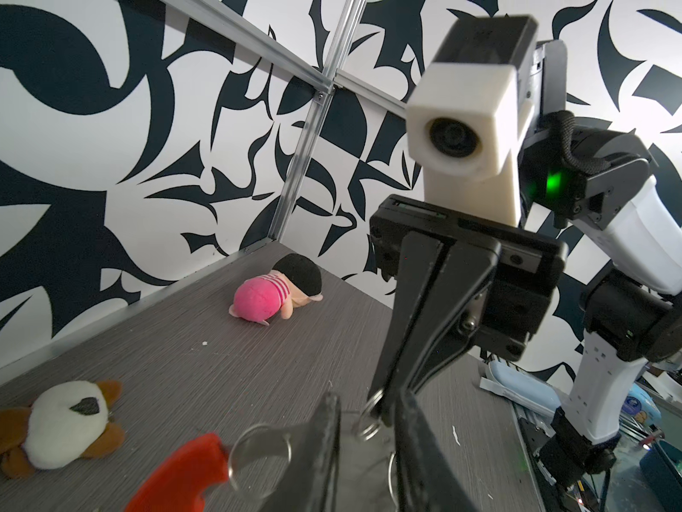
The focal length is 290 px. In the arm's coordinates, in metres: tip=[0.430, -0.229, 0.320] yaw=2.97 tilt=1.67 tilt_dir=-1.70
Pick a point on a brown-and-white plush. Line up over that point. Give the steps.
Brown-and-white plush: pixel (41, 436)
Spot straight below the gripper: below the picture
Offset right in the picture ≈ -0.205 m
Offset up in the picture ≈ 0.120 m
Picture right, in the arm's axes = (cos(yaw), sin(yaw)) = (cos(2.97), sin(2.97)) = (-0.985, 0.171)
Picture up, in the arm's axes = (-sin(yaw), cos(yaw)) = (-0.171, -0.985)
Move = offset right × picture right + offset up × picture up = -0.205 × (-0.985, 0.171) + 0.120 × (-0.171, -0.985) = (0.181, -0.153) m
Goal = tip + move = (0.430, -0.229) + (0.181, -0.153) = (0.611, -0.382) m
Distance to move = √(0.181² + (-0.153)²) = 0.237 m
Lined up to begin with (within 0.02 m)? 0.237 ≥ 0.02, so no
